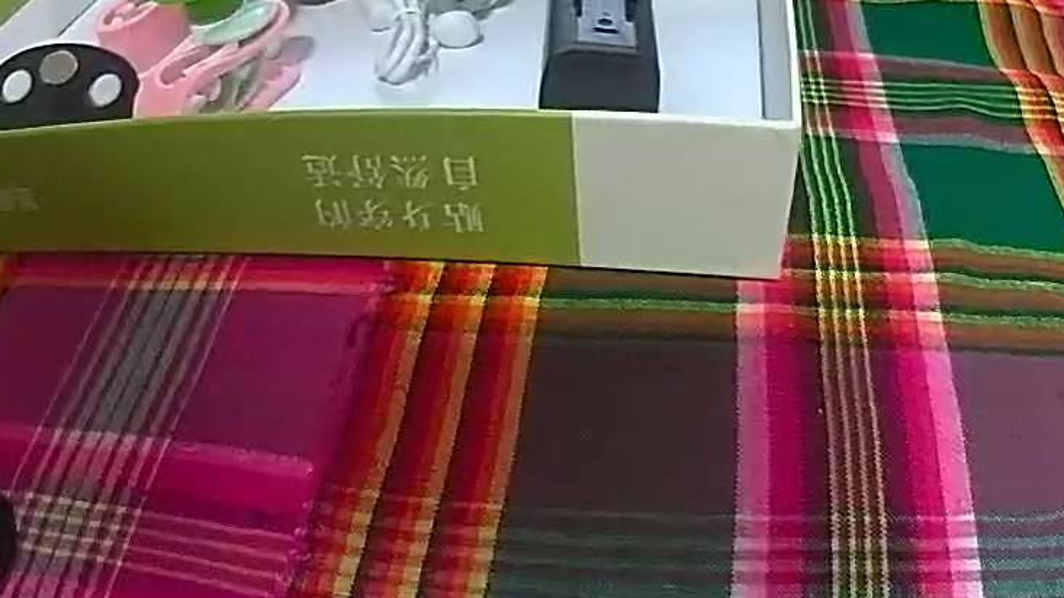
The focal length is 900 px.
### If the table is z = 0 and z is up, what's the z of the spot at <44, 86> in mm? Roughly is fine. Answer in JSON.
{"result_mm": 23}

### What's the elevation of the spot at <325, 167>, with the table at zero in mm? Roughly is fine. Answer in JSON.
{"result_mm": 26}

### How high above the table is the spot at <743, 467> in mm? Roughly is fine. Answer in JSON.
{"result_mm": 0}

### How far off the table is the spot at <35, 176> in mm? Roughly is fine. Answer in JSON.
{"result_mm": 26}

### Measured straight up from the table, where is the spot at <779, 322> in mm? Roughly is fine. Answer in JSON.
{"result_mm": 0}

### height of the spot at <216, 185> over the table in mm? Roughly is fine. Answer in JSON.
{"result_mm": 22}

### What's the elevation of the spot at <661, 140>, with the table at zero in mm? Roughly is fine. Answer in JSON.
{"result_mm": 33}

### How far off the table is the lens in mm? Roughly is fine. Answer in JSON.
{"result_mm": 119}

